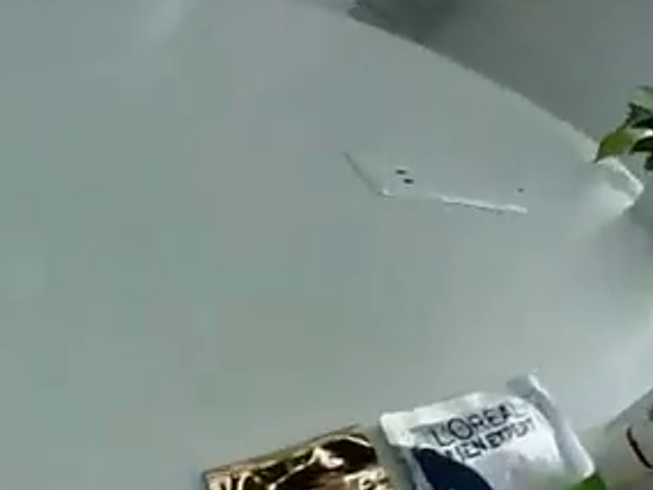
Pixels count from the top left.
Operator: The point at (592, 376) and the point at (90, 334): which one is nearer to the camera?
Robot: the point at (90, 334)
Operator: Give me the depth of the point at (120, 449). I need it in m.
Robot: 0.121 meters
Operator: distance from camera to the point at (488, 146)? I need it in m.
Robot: 0.572 meters
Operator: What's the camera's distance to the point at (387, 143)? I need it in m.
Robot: 0.393 meters
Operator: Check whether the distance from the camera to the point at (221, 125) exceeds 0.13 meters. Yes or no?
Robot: yes
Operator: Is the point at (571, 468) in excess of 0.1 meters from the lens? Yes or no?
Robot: yes
